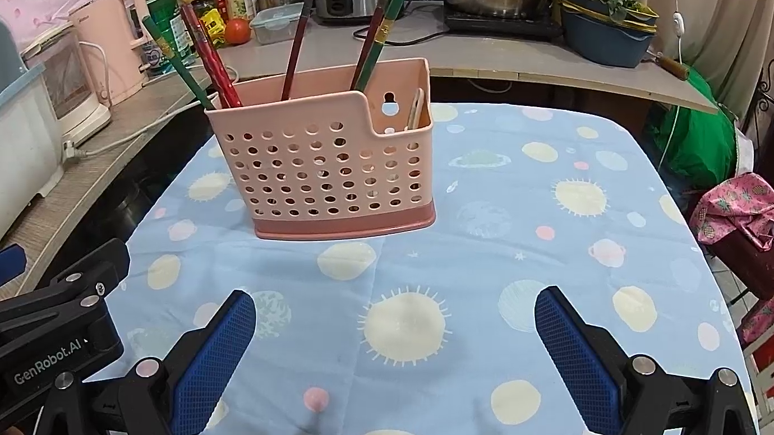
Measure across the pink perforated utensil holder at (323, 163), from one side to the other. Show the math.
Actual span ≈ 15.9 cm
Edge pixels: (315, 69), (334, 238)
Span in pixels = sqrt((334 - 315)^2 + (238 - 69)^2) = 170 px
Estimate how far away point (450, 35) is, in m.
0.72
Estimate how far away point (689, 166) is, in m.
0.67
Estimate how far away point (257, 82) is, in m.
0.29
